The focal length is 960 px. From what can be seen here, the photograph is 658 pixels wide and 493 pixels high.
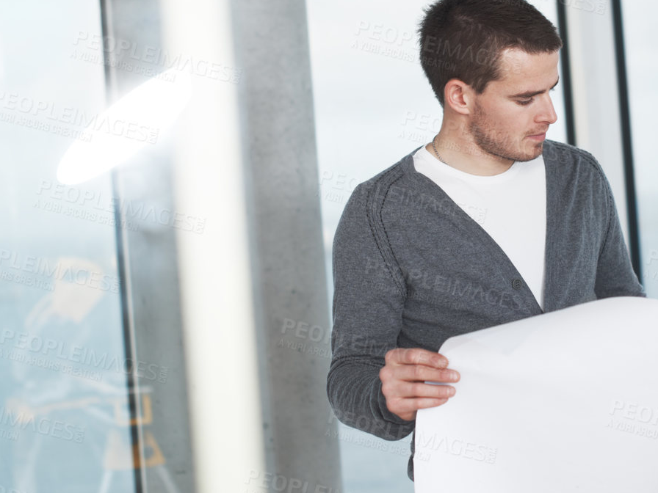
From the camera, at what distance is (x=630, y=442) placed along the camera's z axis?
125 centimetres

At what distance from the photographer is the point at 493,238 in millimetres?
1478

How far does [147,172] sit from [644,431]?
1563 millimetres

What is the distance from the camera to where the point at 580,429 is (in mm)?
1258

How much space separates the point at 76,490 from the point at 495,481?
148 centimetres

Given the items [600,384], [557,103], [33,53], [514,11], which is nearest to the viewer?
[600,384]

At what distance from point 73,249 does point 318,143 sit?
679 millimetres

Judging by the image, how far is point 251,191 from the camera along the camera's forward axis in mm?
2492

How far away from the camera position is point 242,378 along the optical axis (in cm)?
251

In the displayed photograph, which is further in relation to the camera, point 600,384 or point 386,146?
point 386,146

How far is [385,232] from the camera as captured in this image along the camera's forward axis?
1503 mm

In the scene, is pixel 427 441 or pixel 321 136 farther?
pixel 321 136

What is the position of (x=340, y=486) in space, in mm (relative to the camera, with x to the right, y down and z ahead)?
(33, 634, 2575)

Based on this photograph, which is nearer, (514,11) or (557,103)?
(514,11)

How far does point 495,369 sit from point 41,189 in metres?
1.51

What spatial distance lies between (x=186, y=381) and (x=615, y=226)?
1276mm

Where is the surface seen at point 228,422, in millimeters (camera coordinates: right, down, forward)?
(-254, 450, 2512)

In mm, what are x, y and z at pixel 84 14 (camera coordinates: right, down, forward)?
(-609, -582, 2432)

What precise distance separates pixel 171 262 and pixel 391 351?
4.14 feet

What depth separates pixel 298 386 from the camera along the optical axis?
2526 millimetres

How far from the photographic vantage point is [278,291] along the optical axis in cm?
251

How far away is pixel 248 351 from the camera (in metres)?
2.50

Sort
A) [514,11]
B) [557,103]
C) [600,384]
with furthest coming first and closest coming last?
[557,103] → [514,11] → [600,384]
